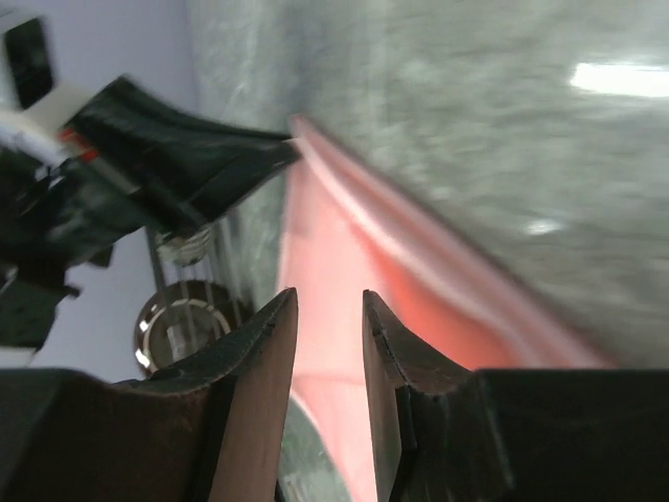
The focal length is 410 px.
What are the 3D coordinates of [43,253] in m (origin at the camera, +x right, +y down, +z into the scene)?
(-0.218, 0.004, 0.295)

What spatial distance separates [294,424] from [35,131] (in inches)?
14.03

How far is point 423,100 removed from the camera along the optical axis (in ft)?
0.511

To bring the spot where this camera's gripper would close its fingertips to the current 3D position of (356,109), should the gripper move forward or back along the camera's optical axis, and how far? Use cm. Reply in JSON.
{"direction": "forward", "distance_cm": 5.4}

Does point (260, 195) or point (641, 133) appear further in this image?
point (260, 195)

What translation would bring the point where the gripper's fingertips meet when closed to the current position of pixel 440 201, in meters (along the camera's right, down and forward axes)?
(0.043, -0.037, 0.007)

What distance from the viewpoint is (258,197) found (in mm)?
413

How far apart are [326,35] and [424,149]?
10.3cm

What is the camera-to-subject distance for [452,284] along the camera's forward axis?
15.4 cm

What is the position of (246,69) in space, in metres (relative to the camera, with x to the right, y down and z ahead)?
(-0.089, -0.165, 0.376)

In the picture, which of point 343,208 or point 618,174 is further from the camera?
point 343,208

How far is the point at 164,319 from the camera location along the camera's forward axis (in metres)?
0.510

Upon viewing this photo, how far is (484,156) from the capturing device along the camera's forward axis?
0.437 feet

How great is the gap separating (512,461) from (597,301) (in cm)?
9.4

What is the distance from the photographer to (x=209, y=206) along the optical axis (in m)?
0.276

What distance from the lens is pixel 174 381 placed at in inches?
2.69

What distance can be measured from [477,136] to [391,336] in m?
0.075

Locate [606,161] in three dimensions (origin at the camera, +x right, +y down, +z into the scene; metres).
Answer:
(0.064, -0.021, 0.098)

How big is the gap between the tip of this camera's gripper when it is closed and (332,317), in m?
0.128

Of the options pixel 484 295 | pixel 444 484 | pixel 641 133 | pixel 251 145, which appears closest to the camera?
pixel 444 484

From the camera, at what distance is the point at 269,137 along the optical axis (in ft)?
0.863

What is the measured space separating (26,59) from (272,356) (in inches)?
9.11

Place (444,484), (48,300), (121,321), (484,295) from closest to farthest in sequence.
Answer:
(444,484)
(484,295)
(48,300)
(121,321)

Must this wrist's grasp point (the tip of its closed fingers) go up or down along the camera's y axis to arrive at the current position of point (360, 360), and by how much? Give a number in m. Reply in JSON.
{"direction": "down", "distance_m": 0.048}

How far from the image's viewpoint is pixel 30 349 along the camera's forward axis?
1.068 ft

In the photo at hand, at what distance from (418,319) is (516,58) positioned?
107mm

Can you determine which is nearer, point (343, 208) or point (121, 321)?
point (343, 208)
